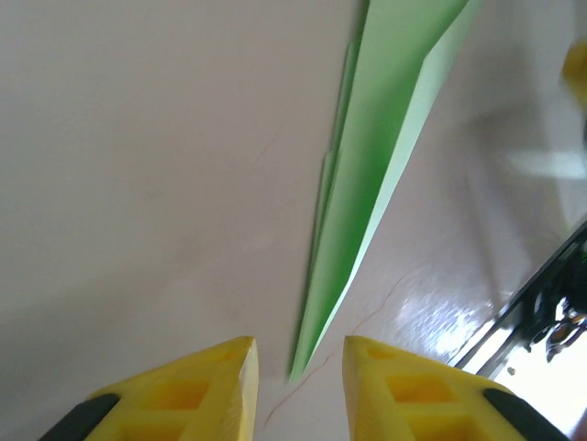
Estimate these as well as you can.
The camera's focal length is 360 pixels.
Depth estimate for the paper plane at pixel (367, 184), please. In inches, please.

approx. 6.4 inches

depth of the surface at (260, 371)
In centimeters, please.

approx. 14.3 centimeters

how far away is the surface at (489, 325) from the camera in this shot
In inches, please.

approx. 11.1 inches

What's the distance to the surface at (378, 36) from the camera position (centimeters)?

approx. 15.2 centimeters

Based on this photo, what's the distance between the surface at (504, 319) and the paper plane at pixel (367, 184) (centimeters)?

approx. 22.3 centimeters

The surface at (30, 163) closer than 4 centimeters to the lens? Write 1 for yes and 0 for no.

0

